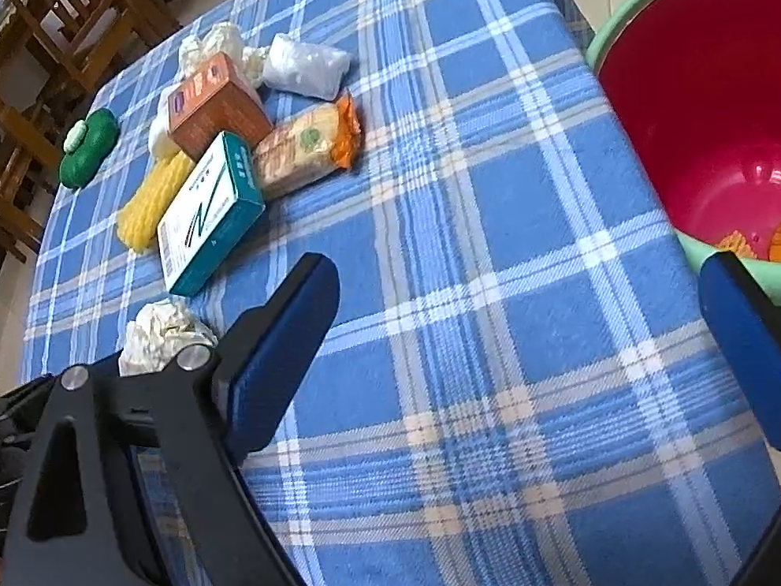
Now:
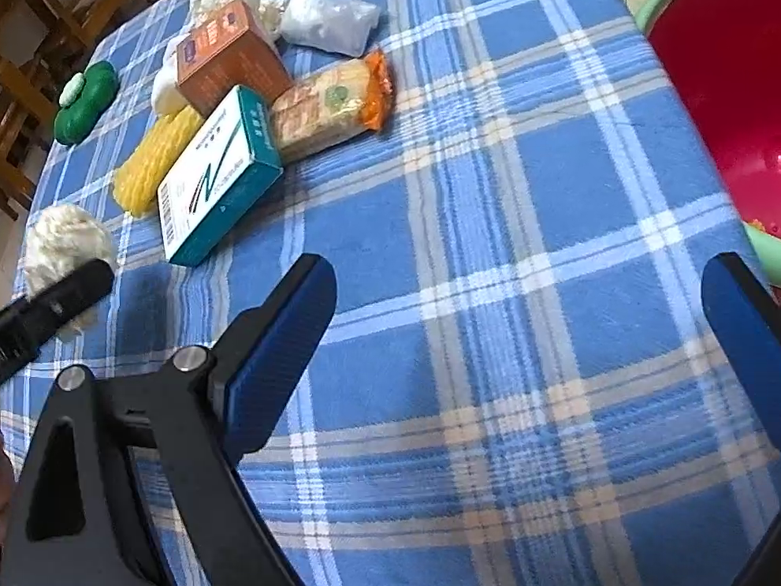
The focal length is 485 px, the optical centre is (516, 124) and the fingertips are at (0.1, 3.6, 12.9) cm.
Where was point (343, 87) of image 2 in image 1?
[316, 130]
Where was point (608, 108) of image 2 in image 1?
[552, 137]
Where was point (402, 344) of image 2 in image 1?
[370, 358]
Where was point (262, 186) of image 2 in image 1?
[247, 222]
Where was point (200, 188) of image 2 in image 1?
[194, 225]
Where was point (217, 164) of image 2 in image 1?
[207, 203]
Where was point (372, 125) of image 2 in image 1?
[342, 163]
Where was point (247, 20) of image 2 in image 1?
[229, 72]
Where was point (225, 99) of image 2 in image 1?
[212, 145]
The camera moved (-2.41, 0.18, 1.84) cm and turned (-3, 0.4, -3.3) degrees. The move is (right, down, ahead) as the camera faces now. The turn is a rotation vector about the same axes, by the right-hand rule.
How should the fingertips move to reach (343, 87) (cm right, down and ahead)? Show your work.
In image 1: (316, 130)
Lens distortion: too large to triangulate
Depth by eye ≈ 22.1 cm
Right of the camera ≈ -8.3 cm
Down from the camera ≈ -1.8 cm
Offset = (right, down, depth) − fingertips = (-8.3, -1.8, 22.1) − (0.1, 3.6, 12.9) = (-8.4, -5.4, 9.2) cm
Between the fingers? no
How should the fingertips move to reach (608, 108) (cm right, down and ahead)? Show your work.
In image 1: (552, 137)
Lens distortion: small
Without the rotation = (552, 137) rotated by (3, -0.4, 3.3) degrees = (549, 114)
Shift in x = 549 − 608 = -59 px
Pixels from centre = 549 − 516 = 33 px
Depth = (focal length × move right − pixels from centre × move ahead) ÷ shift = (485 × (-2.41) − 33 × 1.84) ÷ (-59) = (-1168.85 − 60.72) ÷ (-59) = -1229.57 ÷ (-59) = 20.8 cm
Right of the camera = (x − centre x) × depth ÷ focal length = (608 − 516) × 20.8 ÷ 485 = 3.9 cm
Down from the camera = (y − centre y) × depth ÷ focal length = (108 − 124) × 20.8 ÷ 485 = -0.7 cm
Offset = (right, down, depth) − fingertips = (3.9, -0.7, 20.8) − (0.1, 3.6, 12.9) = (3.8, -4.3, 7.9) cm
Between the fingers? no
